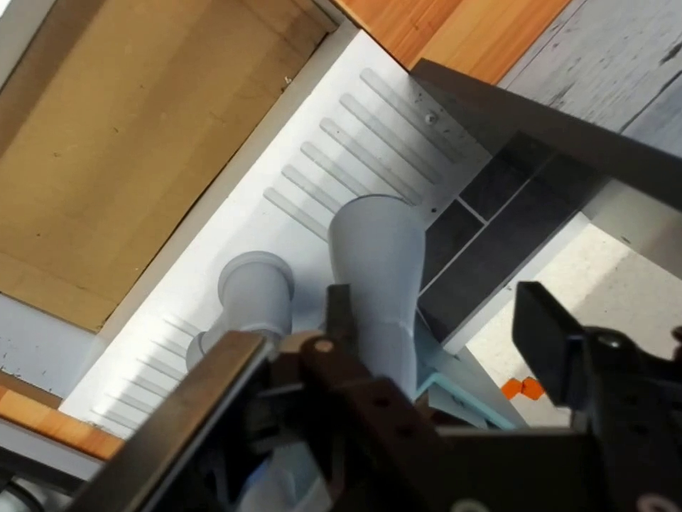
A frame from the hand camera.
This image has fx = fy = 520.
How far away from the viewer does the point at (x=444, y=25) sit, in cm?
28.9 centimeters.
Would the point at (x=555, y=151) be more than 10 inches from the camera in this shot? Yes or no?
No.
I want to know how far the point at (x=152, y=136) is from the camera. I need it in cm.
38.7 centimeters.
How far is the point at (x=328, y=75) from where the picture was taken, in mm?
293 millimeters.
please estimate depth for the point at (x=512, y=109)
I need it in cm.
19.3 centimeters.
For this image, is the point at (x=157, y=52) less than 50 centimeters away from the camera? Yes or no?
Yes.
